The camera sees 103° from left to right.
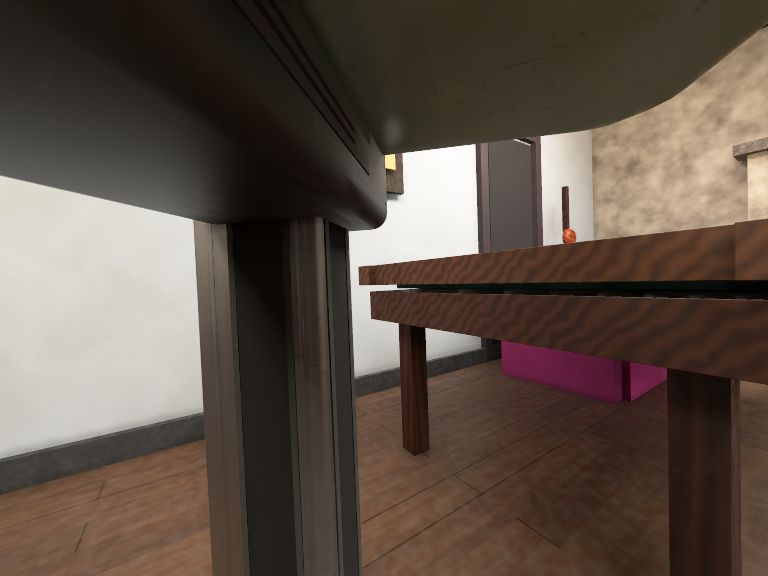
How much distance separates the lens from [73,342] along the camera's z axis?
138.8 centimetres

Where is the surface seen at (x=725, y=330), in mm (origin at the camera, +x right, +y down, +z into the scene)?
(557, 69, 501)

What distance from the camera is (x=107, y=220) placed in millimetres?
1451

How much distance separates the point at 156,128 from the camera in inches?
3.99

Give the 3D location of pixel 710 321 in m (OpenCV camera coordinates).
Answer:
(0.547, 0.056, 0.514)

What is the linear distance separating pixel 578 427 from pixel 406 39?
1.94m

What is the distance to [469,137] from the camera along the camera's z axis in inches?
10.68

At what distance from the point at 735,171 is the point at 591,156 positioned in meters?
1.41

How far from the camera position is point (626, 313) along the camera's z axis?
61.2 centimetres

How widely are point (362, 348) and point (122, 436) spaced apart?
1.34 meters

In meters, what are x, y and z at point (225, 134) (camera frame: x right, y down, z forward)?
(-0.056, -0.054, 0.108)

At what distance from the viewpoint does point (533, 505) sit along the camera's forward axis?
1067 millimetres

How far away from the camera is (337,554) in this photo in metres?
0.26

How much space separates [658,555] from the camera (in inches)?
33.96

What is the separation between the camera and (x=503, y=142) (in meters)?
3.04

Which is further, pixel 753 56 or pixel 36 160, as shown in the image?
pixel 753 56

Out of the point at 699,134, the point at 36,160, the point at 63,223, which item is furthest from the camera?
the point at 699,134

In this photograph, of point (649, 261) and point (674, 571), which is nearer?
point (649, 261)

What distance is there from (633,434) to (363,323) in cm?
160.8

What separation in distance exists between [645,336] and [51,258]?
211.6cm

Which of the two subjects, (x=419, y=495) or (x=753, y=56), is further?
(x=753, y=56)

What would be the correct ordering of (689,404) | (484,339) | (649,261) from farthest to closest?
1. (484,339)
2. (689,404)
3. (649,261)

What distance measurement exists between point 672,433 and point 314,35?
911 mm
